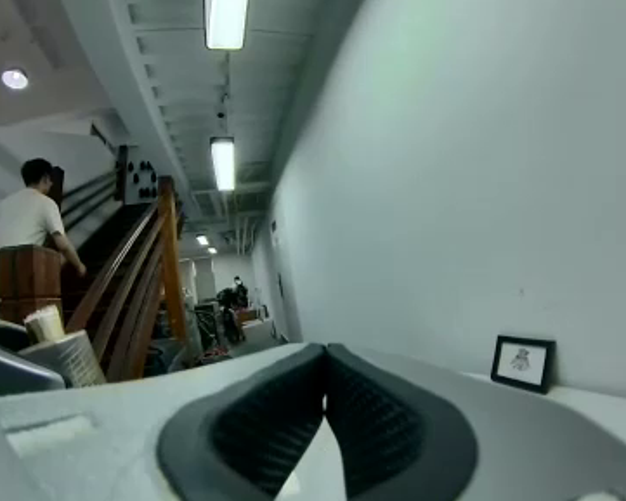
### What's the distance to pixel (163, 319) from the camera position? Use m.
2.565 m.

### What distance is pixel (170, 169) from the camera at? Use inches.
96.3 in.

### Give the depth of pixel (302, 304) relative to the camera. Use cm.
259.8 cm.

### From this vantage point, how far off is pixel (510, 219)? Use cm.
49.8 cm.

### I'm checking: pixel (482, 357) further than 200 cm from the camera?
Nope.

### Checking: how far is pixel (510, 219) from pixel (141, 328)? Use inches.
85.2 in.

